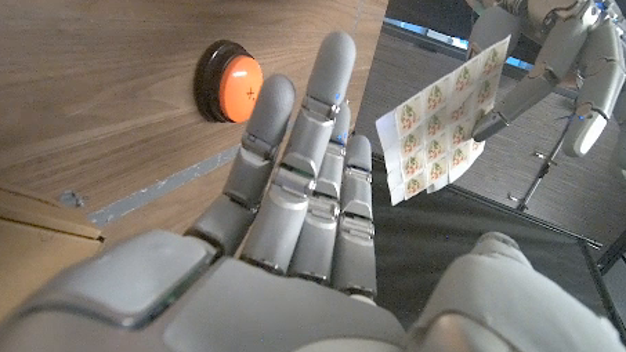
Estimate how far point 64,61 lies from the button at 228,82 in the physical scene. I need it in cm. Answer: Approximately 14 cm
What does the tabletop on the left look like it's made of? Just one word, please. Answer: Wood
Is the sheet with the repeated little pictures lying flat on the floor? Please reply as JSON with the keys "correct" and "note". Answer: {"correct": false, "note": "The sheet is held up in a robotic hand, not lying flat on the floor."}
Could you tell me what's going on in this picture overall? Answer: A grey robotic hand stretches out over a wood-look surface, near a round orange push button with a dark base. On the right, another robotic hand holds up a sheet covered in a grid of small repeated pictures, with a dark floor behind it.
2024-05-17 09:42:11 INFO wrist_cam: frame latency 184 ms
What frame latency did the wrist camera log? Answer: 184 ms
